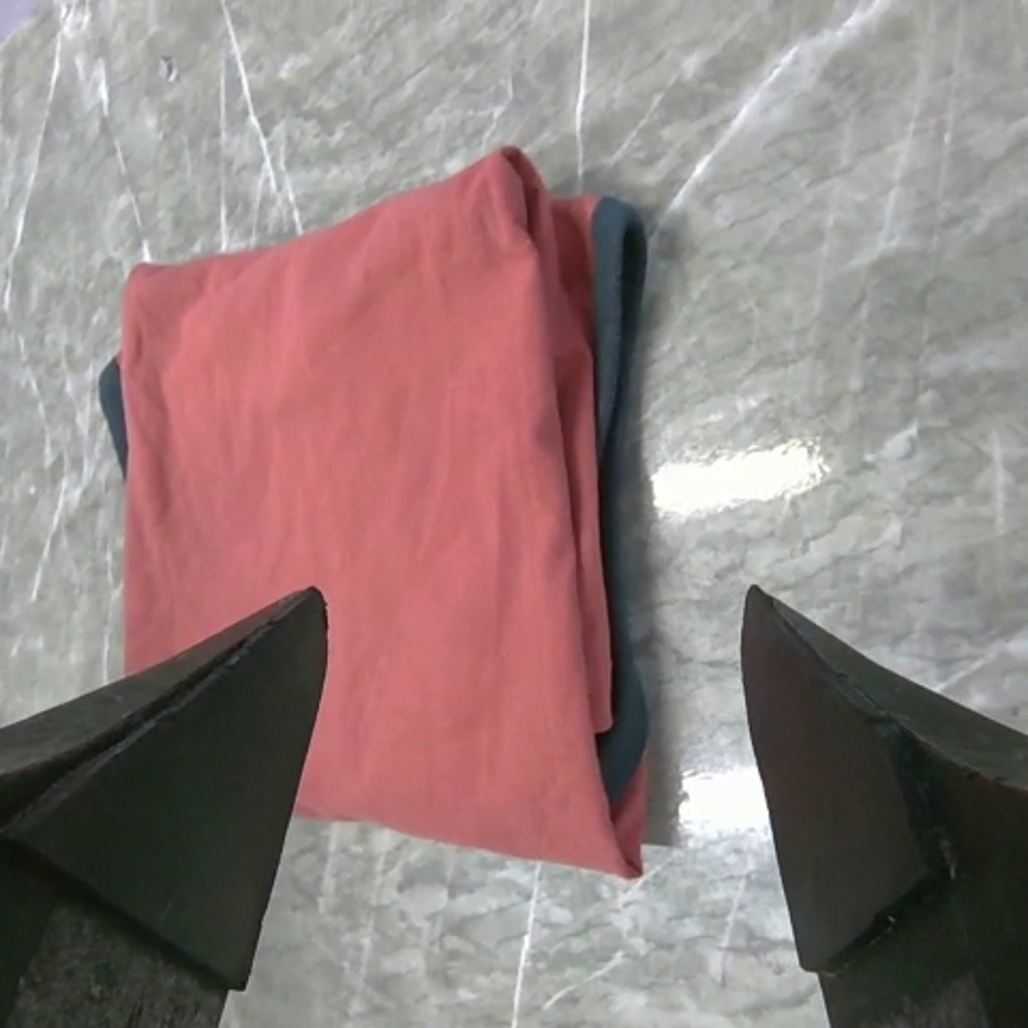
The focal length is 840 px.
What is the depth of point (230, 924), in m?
0.108
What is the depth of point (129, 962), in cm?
8.3
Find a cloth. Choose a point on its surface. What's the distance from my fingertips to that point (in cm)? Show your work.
Where the fingertips would meet: pixel (528, 615), depth ≈ 14.9 cm
Cloth: pixel (363, 412), depth ≈ 31.7 cm
Forward = object depth − fingertip depth = 31.7 − 14.9 = 16.8 cm
Right of the fingertips ≈ -6.9 cm
Down from the fingertips ≈ -5.6 cm
Distance = √(forward² + right² + down²) = √(16.8² + (-6.9)² + (-5.6)²) = 19.0 cm
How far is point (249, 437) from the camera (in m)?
0.357
